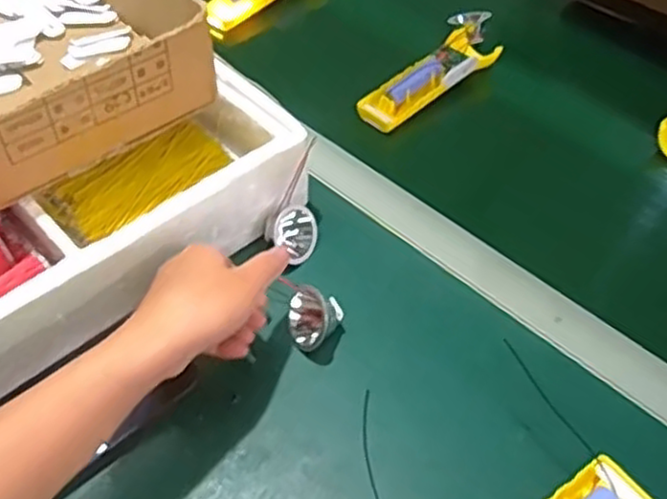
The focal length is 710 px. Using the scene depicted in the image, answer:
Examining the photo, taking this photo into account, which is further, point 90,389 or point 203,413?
point 203,413

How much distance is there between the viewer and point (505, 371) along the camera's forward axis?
1.623ft

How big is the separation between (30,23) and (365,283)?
0.363m

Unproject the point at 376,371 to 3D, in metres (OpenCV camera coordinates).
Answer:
(0.029, 0.084, 0.496)

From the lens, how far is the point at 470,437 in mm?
461

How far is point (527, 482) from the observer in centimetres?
43.1

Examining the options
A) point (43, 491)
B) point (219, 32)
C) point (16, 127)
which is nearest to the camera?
point (43, 491)

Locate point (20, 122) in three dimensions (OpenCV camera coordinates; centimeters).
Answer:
(-20.0, -8.1, 45.0)

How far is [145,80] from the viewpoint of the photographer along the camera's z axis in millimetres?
495

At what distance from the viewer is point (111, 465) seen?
0.444 meters

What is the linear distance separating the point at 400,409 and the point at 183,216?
196 mm

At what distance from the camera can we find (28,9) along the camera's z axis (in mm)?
614

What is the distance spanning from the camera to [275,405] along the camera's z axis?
475 millimetres

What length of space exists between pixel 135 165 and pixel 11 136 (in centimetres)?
11.8

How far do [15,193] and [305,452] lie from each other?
26.1cm

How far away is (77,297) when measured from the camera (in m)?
0.461

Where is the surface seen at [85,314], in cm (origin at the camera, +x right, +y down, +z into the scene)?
(-16.6, 4.3, 47.5)

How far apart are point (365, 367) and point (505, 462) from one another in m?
0.111

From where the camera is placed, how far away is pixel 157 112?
1.712 ft

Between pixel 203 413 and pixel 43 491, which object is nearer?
pixel 43 491

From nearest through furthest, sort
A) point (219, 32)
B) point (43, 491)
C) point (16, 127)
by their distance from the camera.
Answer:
1. point (43, 491)
2. point (16, 127)
3. point (219, 32)

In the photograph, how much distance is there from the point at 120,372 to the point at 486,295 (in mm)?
282
